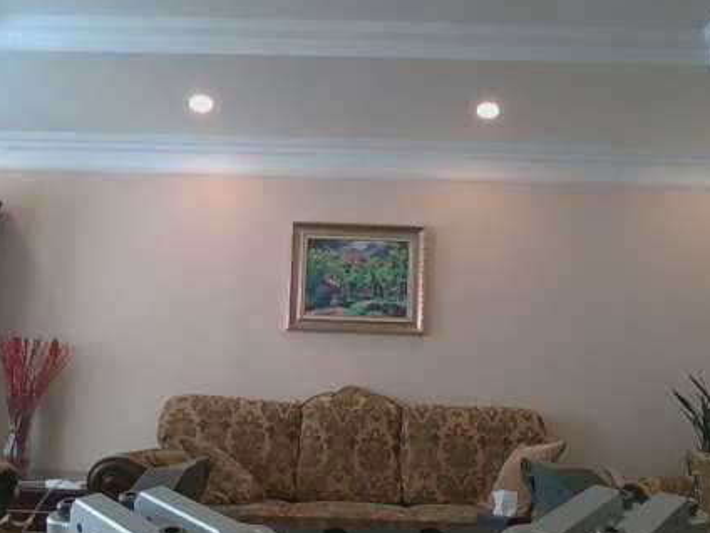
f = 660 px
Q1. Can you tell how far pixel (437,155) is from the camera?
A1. Depth: 3.97 m.

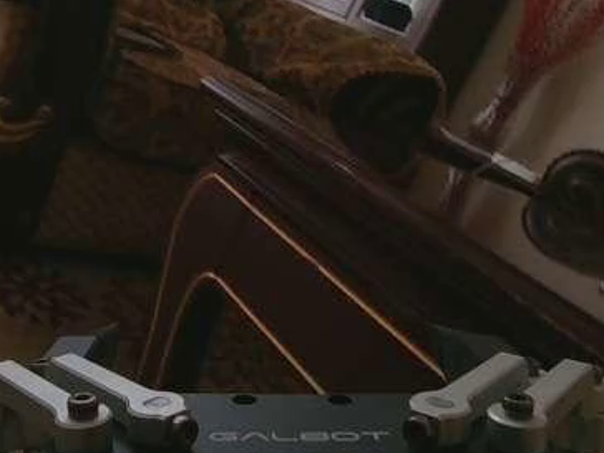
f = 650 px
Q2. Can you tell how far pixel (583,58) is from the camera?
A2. Depth: 2.63 m.

